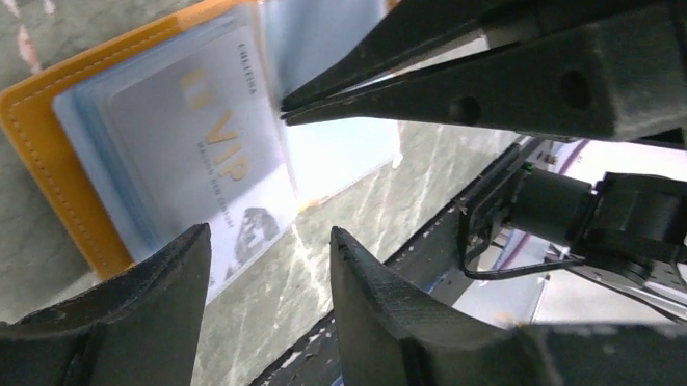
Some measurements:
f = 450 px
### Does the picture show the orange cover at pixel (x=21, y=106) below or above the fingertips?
above

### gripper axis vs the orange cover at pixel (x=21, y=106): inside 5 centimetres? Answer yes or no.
no

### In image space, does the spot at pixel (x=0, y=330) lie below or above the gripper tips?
below

